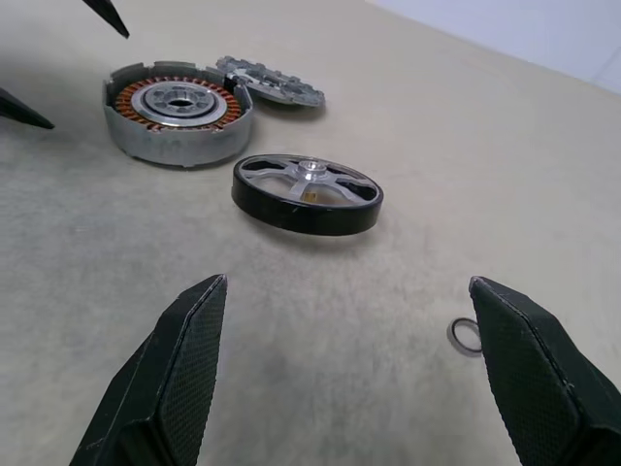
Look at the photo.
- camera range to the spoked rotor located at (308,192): 19 cm.
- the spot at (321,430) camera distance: 13 cm.
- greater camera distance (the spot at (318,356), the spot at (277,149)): The spot at (277,149).
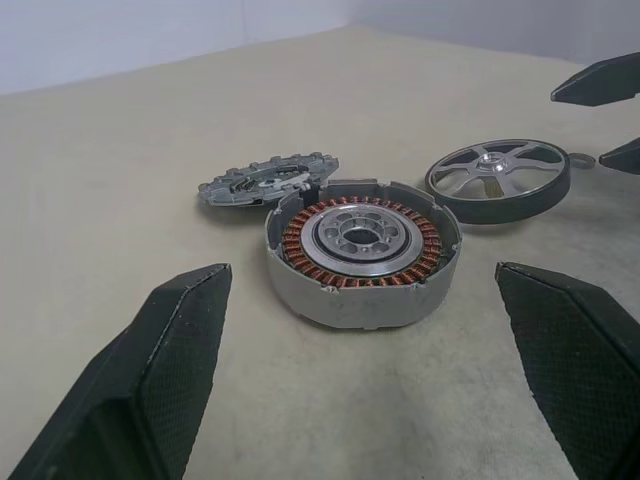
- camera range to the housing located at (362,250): 18 cm.
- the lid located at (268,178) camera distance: 25 cm.
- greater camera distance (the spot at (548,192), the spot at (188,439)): The spot at (548,192).
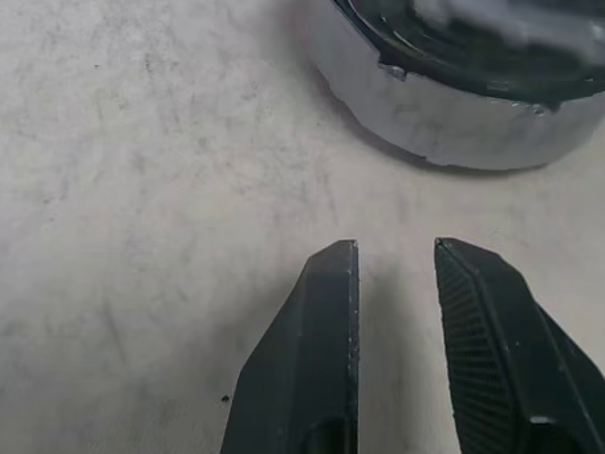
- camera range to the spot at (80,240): 11 cm.
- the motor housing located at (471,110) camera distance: 11 cm.
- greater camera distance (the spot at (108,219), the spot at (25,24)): The spot at (25,24).
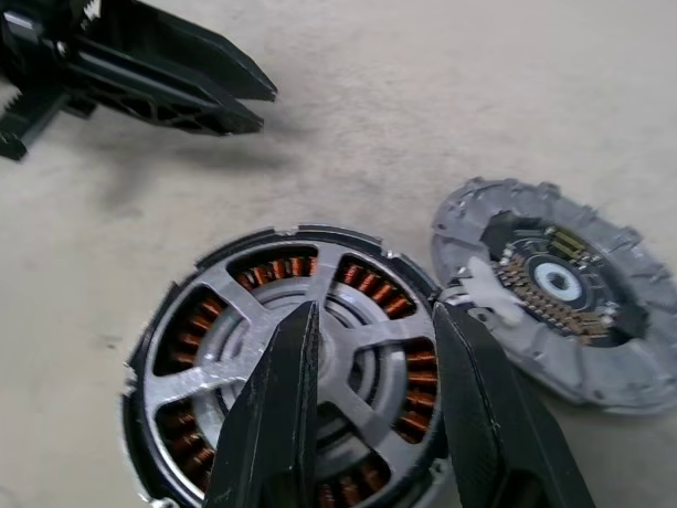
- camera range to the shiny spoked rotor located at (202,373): 11 cm.
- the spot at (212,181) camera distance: 18 cm.
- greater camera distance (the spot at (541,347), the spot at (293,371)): The spot at (541,347).
